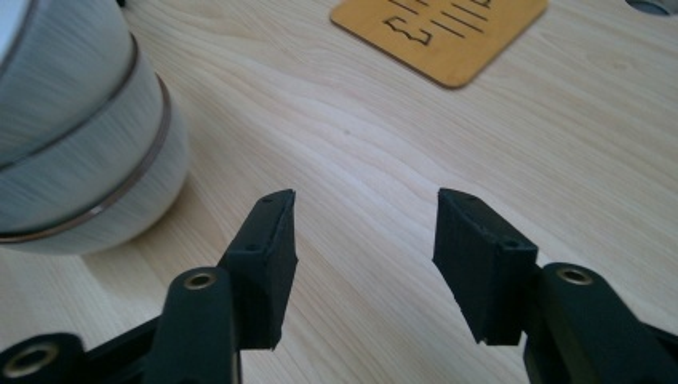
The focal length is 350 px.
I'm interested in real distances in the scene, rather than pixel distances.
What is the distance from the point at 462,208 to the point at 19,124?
15.2cm

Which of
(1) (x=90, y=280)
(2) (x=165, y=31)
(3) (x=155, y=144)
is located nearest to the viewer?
(3) (x=155, y=144)

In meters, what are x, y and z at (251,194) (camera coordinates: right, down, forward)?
(-0.056, 0.002, 0.227)

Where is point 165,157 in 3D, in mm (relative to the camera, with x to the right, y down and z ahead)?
(-89, -18, 179)

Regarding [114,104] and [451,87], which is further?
[451,87]

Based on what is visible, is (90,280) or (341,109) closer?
(90,280)

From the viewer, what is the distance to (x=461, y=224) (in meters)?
0.09

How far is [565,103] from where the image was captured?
24.8 cm

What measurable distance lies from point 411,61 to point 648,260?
198mm

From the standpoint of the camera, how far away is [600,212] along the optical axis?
0.676ft

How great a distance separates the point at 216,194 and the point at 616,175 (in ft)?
0.84

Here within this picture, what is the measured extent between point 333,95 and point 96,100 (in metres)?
0.16

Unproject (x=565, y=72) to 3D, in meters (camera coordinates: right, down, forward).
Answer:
(0.172, -0.090, 0.262)

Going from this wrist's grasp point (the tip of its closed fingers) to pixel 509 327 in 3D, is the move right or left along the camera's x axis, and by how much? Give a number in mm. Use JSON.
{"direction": "right", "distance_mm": 29}

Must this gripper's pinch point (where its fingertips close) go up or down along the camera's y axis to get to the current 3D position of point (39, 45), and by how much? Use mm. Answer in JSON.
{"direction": "up", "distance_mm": 56}

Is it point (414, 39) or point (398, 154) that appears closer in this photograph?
point (398, 154)

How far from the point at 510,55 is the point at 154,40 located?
0.31 m

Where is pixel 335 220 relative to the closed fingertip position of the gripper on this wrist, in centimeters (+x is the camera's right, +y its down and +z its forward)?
(-1.1, 1.1, 10.2)

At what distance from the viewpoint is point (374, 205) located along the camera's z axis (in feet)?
0.71

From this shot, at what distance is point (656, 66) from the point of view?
0.853 ft

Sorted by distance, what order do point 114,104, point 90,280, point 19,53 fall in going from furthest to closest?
point 90,280 → point 114,104 → point 19,53

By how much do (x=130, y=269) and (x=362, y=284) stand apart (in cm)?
13.8

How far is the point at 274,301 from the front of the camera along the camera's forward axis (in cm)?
7.5

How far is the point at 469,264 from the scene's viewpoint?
0.08m

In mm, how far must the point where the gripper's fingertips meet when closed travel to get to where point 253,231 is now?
43

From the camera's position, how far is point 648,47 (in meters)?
0.27

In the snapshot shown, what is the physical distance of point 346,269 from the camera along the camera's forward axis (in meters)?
0.20
